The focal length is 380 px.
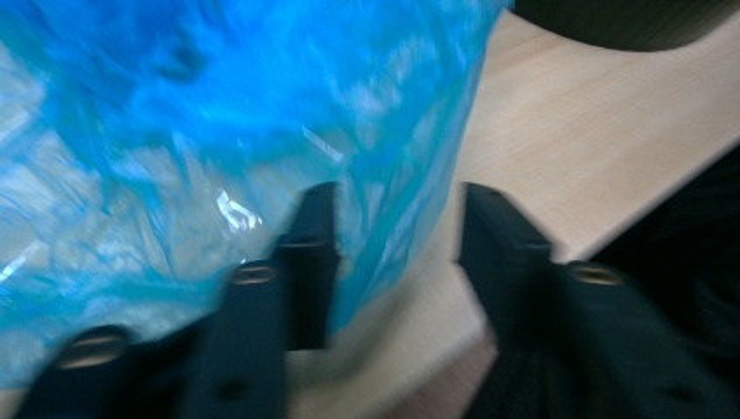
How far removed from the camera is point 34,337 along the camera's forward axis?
0.419 ft

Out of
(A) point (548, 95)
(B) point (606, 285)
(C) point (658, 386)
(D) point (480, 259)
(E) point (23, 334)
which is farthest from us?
(A) point (548, 95)

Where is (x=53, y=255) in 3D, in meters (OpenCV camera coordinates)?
(-0.123, 0.018, 0.146)

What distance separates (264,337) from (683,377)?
5.8 centimetres

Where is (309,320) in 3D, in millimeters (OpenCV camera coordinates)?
(-13, 25, 84)

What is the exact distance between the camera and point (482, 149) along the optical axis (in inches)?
7.98

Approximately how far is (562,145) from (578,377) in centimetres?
17.9

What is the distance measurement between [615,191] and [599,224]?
0.025m

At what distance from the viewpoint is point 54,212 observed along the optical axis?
0.155 m

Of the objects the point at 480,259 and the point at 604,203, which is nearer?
the point at 480,259

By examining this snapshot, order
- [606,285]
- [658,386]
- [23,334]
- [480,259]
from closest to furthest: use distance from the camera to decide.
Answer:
[658,386], [606,285], [480,259], [23,334]

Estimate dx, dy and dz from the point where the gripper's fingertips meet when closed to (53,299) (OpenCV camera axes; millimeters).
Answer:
(-127, 27, 26)

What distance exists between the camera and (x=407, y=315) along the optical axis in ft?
0.532

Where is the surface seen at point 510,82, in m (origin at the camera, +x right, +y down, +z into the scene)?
(0.086, -0.076, 0.227)

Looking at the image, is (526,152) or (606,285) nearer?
(606,285)

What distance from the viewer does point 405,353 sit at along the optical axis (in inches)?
6.14

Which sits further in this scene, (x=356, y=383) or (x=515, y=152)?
(x=515, y=152)

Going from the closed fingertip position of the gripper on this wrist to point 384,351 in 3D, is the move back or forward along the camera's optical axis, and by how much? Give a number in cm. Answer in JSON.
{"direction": "forward", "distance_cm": 4.2}

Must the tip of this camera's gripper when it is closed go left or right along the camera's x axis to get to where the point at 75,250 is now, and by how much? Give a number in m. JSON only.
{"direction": "left", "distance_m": 0.128}

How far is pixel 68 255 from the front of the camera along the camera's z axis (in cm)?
14.9

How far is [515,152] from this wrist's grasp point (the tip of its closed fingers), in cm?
12.1

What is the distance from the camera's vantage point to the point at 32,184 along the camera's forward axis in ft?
0.518

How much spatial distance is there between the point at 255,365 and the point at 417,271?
124 millimetres

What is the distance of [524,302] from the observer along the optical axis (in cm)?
8.2

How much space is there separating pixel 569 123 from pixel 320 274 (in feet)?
0.653

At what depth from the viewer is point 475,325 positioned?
164 millimetres

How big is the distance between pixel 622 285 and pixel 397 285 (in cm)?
10.5
